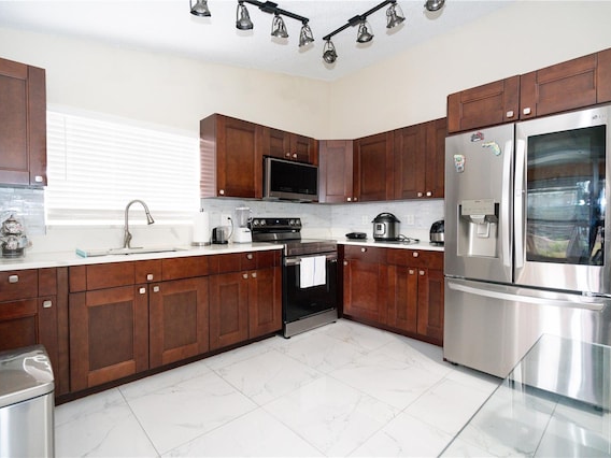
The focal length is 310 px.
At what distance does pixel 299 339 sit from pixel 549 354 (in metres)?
1.96

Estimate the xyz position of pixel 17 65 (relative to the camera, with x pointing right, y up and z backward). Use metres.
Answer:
(-1.86, 1.06, -1.91)

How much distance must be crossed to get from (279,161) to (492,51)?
90.8 inches

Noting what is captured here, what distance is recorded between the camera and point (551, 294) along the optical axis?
6.90 feet

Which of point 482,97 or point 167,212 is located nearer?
point 482,97

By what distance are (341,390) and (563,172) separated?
2069 millimetres

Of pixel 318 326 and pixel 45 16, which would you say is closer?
pixel 45 16

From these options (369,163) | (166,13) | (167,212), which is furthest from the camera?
(369,163)

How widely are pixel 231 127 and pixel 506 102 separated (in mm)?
2313

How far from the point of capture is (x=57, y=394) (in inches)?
73.9

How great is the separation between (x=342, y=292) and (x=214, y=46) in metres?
2.93

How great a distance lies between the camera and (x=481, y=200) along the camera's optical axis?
236cm

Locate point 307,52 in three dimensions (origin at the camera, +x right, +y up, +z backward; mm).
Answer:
(11, 1954, -3415)

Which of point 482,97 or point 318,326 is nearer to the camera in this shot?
point 482,97

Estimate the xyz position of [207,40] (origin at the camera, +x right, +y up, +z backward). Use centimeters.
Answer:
(-93, 177, -285)

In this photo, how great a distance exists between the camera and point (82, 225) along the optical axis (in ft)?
8.07

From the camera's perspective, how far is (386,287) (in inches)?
127

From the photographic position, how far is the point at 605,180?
6.31 ft

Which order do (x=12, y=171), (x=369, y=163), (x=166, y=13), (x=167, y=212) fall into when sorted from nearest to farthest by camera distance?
(x=12, y=171)
(x=166, y=13)
(x=167, y=212)
(x=369, y=163)

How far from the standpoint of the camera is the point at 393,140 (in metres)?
3.45

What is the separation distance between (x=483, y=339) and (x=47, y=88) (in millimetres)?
3883

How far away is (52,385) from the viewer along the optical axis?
125cm

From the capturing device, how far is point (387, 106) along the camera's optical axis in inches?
151
